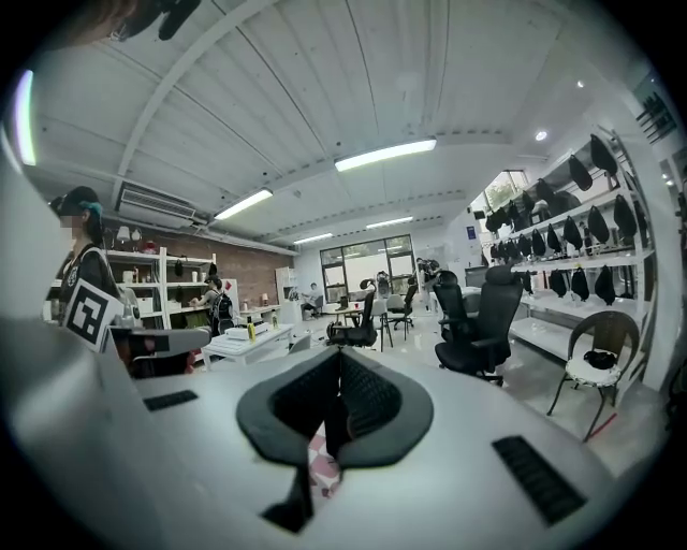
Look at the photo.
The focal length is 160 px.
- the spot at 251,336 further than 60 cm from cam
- yep
